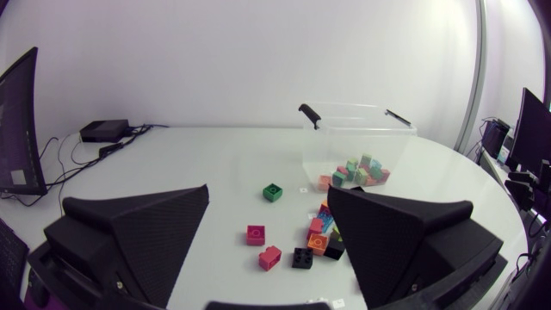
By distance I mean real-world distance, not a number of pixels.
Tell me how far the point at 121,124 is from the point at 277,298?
802 mm

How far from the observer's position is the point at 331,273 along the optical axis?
0.257 meters

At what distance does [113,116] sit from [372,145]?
39.91 inches

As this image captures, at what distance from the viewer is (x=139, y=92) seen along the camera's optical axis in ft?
2.215

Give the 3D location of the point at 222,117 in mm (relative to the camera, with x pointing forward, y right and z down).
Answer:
(763, -179, -92)

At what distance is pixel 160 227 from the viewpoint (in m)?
0.058

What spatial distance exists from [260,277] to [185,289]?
0.122 meters

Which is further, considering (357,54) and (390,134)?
(357,54)

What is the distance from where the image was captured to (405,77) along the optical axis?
28.65 inches

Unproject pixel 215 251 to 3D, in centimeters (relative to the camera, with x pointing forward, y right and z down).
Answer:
(29.2, -9.0, 19.4)

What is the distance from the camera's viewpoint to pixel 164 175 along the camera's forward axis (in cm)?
47.1

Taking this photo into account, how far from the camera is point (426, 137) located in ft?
2.946

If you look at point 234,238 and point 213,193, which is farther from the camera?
point 213,193

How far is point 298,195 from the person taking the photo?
1.440ft

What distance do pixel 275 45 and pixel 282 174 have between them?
457mm

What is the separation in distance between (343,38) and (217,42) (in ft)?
1.570

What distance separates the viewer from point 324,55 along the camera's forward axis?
2.222ft

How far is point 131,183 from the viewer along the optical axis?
419 millimetres

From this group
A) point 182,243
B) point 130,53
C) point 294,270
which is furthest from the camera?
point 130,53

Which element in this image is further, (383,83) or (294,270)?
(383,83)

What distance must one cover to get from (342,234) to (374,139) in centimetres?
35.4

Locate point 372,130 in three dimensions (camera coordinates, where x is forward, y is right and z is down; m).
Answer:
(0.354, 0.212, -0.020)

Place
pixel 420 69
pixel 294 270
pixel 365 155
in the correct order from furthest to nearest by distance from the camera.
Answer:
1. pixel 420 69
2. pixel 365 155
3. pixel 294 270
